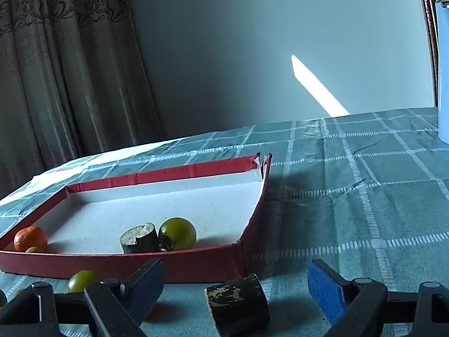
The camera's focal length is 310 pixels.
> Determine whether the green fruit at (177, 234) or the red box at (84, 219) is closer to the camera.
The green fruit is nearer the lens.
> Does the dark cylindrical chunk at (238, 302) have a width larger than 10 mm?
Yes.
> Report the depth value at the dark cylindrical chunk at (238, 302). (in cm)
About 17.3 cm.
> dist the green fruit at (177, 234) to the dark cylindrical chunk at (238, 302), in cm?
Approximately 10.7 cm.
